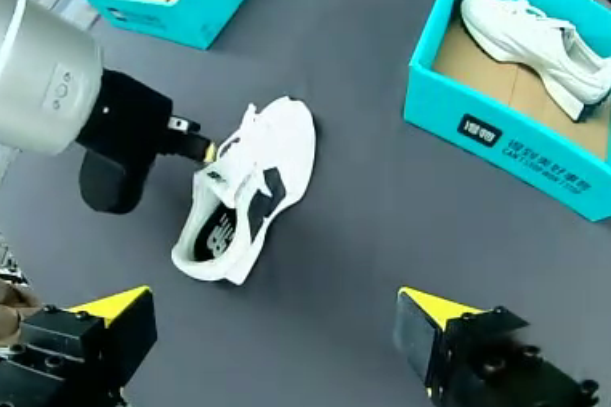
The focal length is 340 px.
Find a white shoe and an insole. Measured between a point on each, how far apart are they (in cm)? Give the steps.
White shoe: pixel (260, 173), depth ≈ 44.5 cm
Insole: pixel (217, 233), depth ≈ 46.6 cm
Gap across the image ≈ 10.5 cm
Depth gap = 46.6 − 44.5 = 2.1 cm
Total distance = √(gap across the image² + depth gap²) = √(10.5² + 2.1²) = 10.7 cm
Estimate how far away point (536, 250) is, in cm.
36.6
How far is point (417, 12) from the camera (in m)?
0.526
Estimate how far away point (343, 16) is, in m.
0.565
